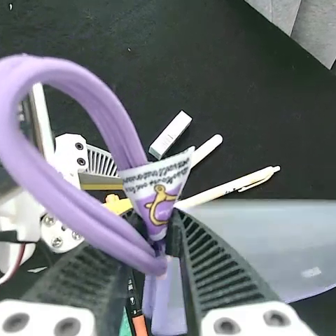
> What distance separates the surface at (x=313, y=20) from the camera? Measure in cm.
Around 45.5 centimetres.
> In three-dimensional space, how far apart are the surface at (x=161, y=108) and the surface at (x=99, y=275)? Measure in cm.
Estimated: 29.5 centimetres.
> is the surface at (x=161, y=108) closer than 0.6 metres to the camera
Yes.
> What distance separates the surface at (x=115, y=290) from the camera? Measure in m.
I'd estimate 0.096 metres.
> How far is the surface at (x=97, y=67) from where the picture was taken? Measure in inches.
Somewhere near 14.8 inches.
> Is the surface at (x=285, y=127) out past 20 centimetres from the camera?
Yes.
